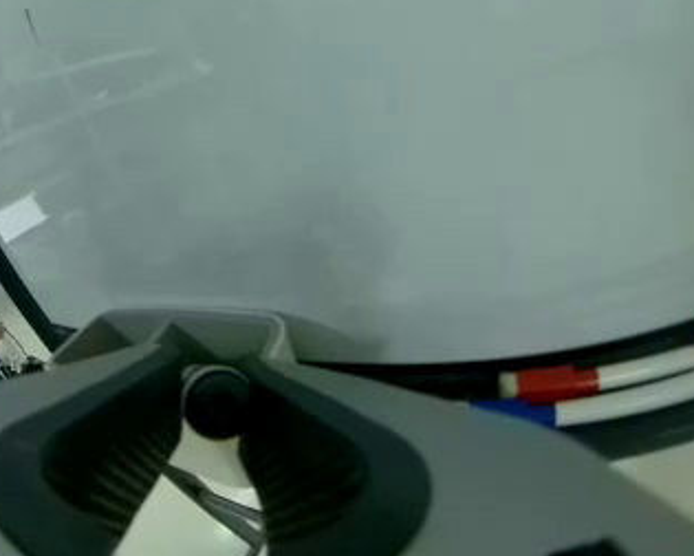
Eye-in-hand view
Point [14, 241] has a depth from the camera of 21.0 centimetres.
From the lens, point [64, 329] is about 28.6 centimetres away.
In camera coordinates, point [349, 107] has a depth of 9.8 centimetres.
Point [267, 115] appears at a camera distance of 10.3 centimetres.
The vector from point [507, 16] to point [349, 107] has a length of 5.3 centimetres.
Seen from the camera, point [507, 16] lies at a depth of 7.6 centimetres.
The range from the camera to point [172, 270] is 16.8 centimetres.
The camera's distance to point [91, 153] comes out to 12.6 centimetres.
